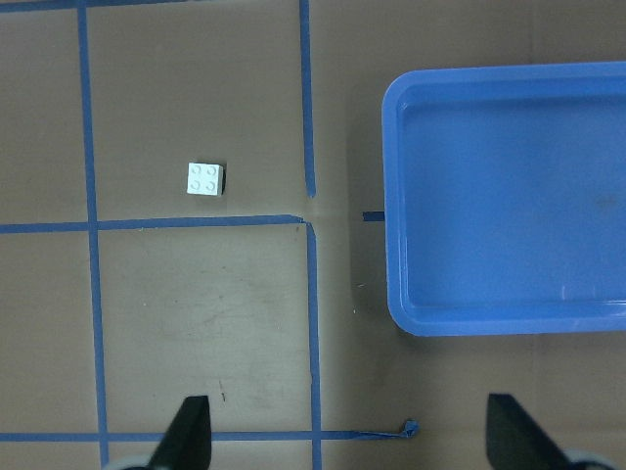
**Which way should the tray near (505, 157) slide to get farther from the centre of the photo, left or right?**
right

**Facing the lens head-on, would the tray near (505, 157) be off to your right or left?**
left

